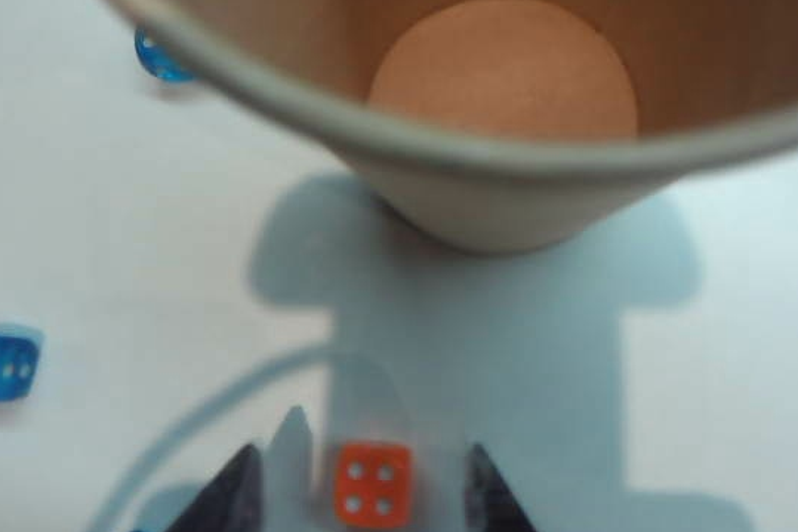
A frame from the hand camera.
Is the fingertip distance to the orange die shorter than 0.04 meters? Return a boolean.
Answer: true
Is the fingertip distance to the paper cup shorter than 0.03 meters? Return a boolean.
Answer: false
